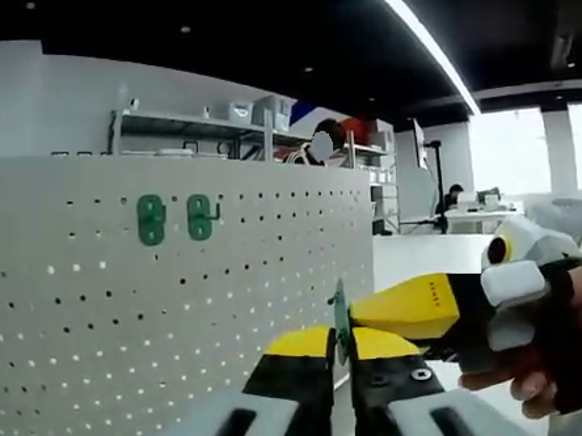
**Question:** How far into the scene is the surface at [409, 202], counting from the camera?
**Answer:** 5.05 m, roughly.

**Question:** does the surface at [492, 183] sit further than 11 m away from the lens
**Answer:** Nope.

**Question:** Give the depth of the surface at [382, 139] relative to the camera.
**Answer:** That's 4.50 m.

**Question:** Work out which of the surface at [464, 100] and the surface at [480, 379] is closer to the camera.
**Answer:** The surface at [480, 379] is nearer the lens.

